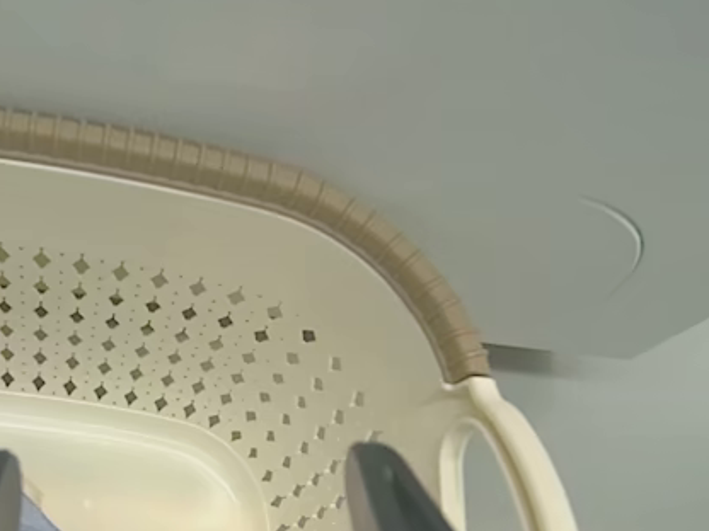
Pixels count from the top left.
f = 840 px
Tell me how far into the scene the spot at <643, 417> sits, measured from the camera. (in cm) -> 48
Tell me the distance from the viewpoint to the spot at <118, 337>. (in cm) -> 27
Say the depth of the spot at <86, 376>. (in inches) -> 11
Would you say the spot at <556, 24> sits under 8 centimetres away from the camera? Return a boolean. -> False
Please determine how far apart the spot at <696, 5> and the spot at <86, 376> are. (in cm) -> 21
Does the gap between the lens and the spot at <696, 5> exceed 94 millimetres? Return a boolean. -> True
